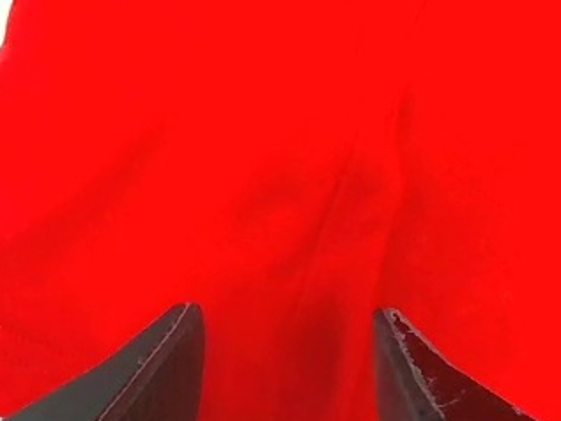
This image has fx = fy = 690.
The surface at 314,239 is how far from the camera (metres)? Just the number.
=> 0.191
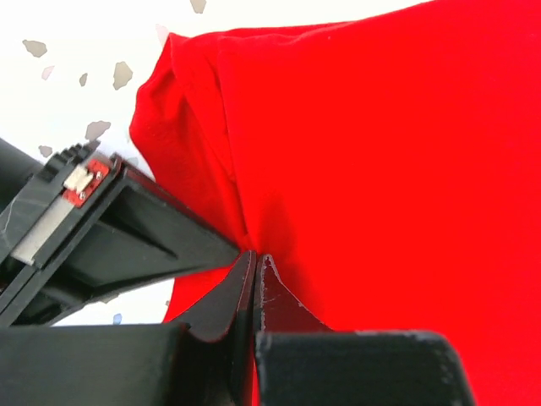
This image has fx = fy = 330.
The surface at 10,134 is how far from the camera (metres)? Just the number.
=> 0.232
